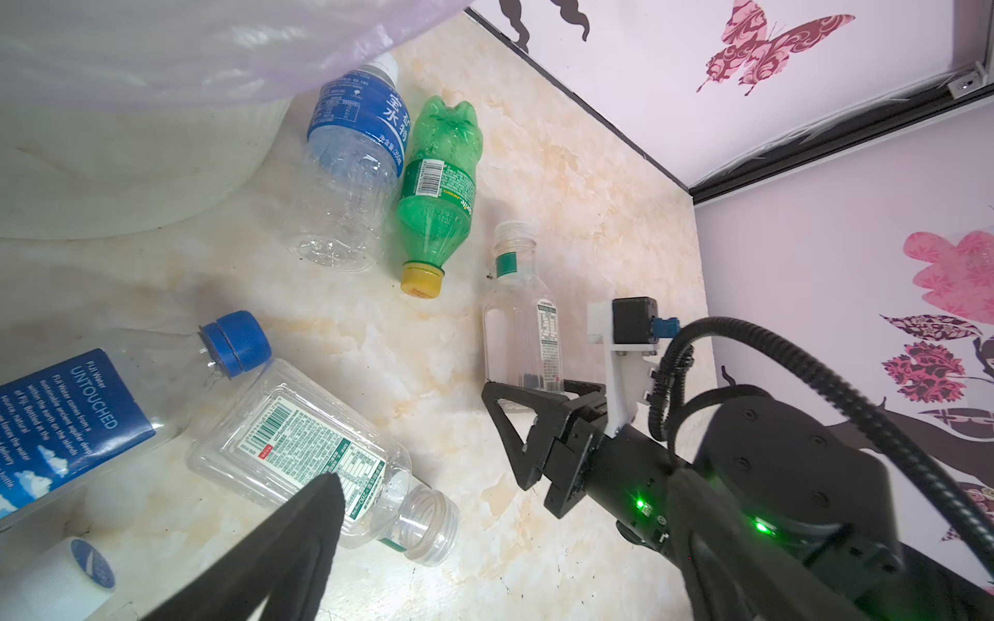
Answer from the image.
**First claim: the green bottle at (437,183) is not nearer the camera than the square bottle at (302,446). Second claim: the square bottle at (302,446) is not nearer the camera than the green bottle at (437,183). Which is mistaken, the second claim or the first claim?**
the second claim

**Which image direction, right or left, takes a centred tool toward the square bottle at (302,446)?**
left

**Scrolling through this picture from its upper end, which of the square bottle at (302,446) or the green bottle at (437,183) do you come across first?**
the green bottle

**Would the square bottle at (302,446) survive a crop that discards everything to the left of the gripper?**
no

